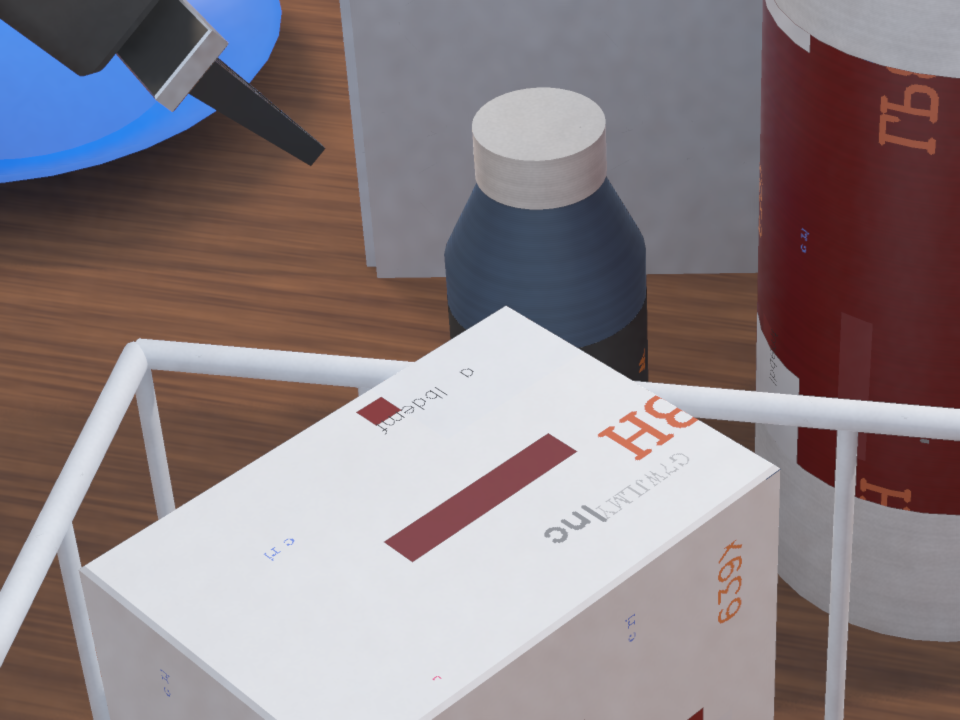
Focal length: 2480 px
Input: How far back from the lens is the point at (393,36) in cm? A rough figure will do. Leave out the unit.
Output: 66
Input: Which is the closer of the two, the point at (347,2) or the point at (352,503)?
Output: point at (352,503)
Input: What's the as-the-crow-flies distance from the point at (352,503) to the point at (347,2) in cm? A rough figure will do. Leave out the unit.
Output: 28
